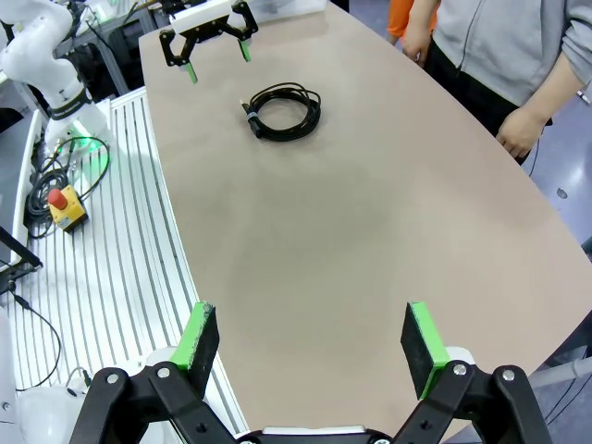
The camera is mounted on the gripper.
### point (508, 355) further than 24 cm from cam
Reply YES or NO.
YES.

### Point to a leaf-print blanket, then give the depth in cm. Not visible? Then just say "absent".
absent

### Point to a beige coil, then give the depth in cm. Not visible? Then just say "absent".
absent

### Point to a coil, then give the depth in cm. Not visible? Then just say "absent".
(281, 110), 60.7 cm

